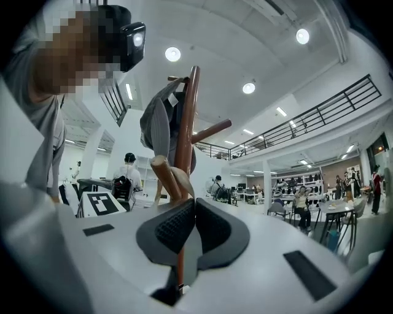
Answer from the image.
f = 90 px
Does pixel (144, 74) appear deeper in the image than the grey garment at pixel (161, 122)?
yes

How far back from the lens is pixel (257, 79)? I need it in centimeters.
303.4cm

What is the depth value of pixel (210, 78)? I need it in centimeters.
348.2cm

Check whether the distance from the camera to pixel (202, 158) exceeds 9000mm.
no

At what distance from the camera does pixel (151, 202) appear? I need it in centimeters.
205.0cm

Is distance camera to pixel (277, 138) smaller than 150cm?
no

